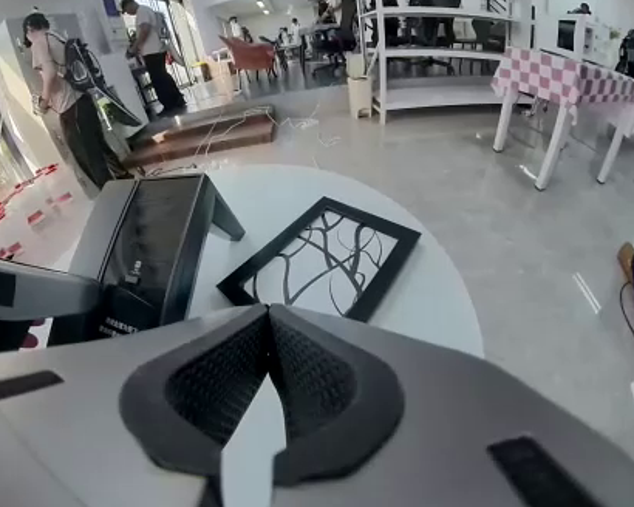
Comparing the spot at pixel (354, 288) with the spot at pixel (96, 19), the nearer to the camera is the spot at pixel (354, 288).
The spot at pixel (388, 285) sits 0.19 m from the camera.
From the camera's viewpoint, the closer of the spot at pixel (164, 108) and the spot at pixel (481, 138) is the spot at pixel (481, 138).
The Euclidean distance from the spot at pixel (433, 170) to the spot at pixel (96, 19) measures 4.27 m.
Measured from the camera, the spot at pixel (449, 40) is 1.90 m away.
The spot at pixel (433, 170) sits 1.48 m from the camera.
